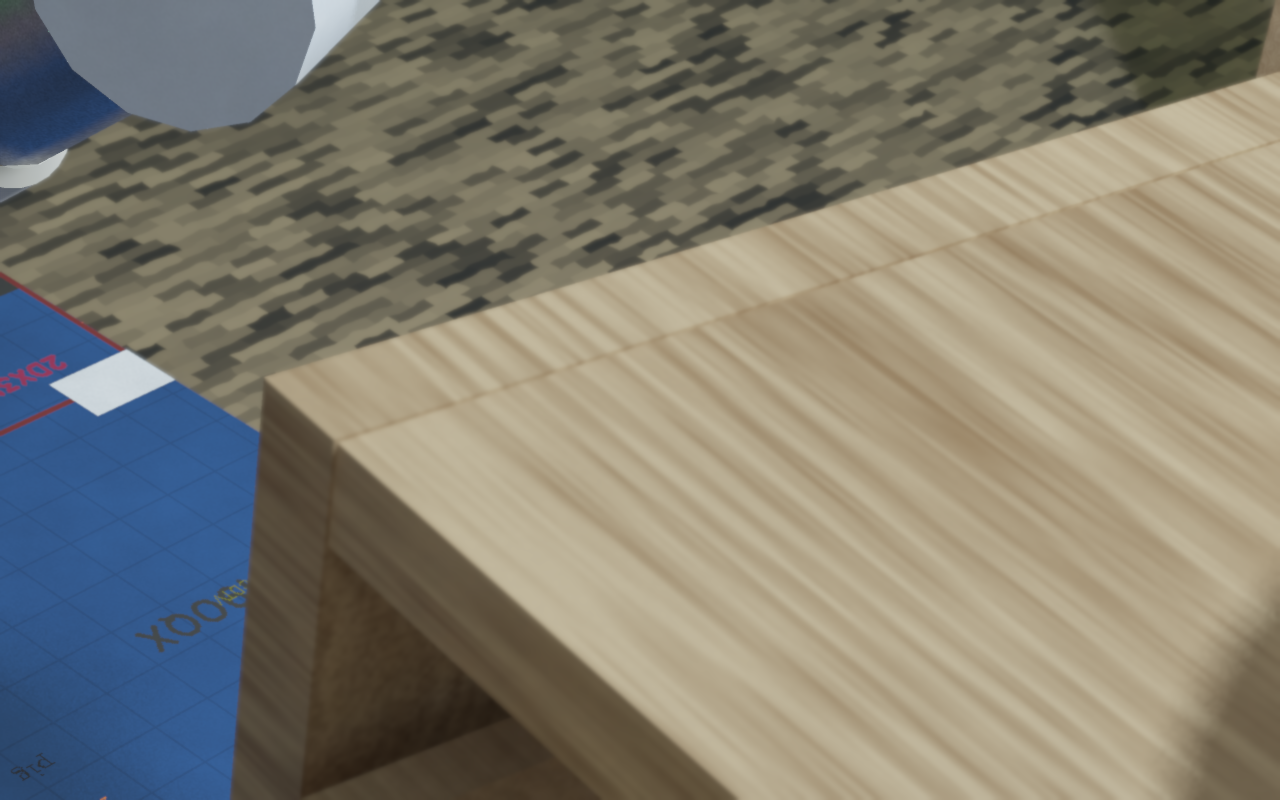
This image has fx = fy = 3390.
1. Point (107, 422) is how far from the camera in cm? Digits only.
110.6
2. How far back from the lens is point (662, 240) in cm? Digits only.
265.2
3. Work out how far point (439, 424) is from the camera's viewpoint. Report lengths in cm. Digits only.
35.1
